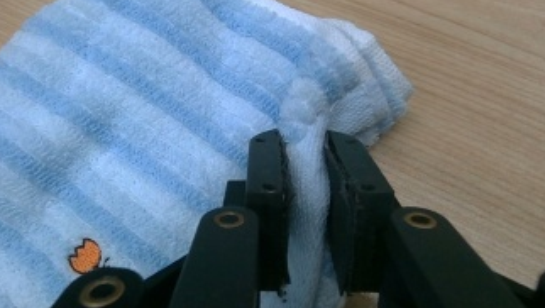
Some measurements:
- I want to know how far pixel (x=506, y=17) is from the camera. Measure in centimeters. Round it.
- It's roughly 13 centimeters from the lens.
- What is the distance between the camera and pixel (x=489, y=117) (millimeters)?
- Somewhere near 117 millimeters.
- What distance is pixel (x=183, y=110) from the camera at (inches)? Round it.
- 4 inches from the camera.
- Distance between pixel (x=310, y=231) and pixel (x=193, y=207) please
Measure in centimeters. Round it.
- approx 3 centimeters
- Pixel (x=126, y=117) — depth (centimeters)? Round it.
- About 11 centimeters.
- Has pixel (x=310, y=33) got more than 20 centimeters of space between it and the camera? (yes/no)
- No
